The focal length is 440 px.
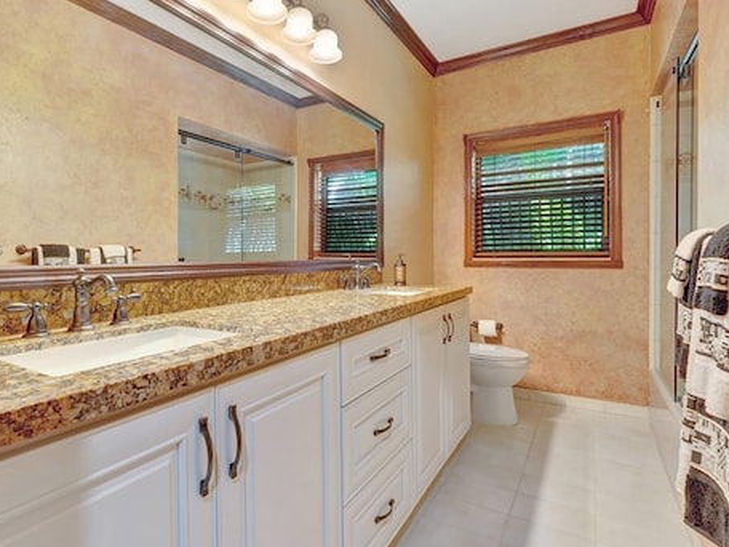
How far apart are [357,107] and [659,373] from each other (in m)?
2.22

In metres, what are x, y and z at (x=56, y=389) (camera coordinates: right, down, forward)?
(-0.43, 0.16, 0.58)

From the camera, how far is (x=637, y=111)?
114 inches

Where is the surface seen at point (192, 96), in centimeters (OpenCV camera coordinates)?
(-58, -59, 139)

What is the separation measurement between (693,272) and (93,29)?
1689 mm

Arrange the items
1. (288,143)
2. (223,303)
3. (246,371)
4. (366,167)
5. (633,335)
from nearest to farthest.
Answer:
(246,371), (223,303), (288,143), (366,167), (633,335)

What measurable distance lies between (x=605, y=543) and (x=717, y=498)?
0.94 meters

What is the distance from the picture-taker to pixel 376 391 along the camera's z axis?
56.0 inches

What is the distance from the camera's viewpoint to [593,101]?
2987mm

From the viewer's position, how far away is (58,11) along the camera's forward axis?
3.24 ft

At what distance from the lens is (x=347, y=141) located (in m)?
2.27

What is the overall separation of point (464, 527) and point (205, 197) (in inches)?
61.9

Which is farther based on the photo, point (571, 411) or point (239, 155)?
point (571, 411)

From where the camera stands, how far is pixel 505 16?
2794 millimetres

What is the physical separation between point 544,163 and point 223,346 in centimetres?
287

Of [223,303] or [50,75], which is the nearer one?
[50,75]

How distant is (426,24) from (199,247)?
226 cm

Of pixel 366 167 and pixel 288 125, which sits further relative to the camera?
pixel 366 167

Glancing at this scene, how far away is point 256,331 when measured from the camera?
105 centimetres

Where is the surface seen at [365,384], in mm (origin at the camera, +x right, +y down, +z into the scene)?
(-7, 329, 1350)

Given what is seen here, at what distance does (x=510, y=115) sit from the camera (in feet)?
10.5

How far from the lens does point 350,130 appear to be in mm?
2301

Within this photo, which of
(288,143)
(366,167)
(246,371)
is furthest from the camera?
(366,167)
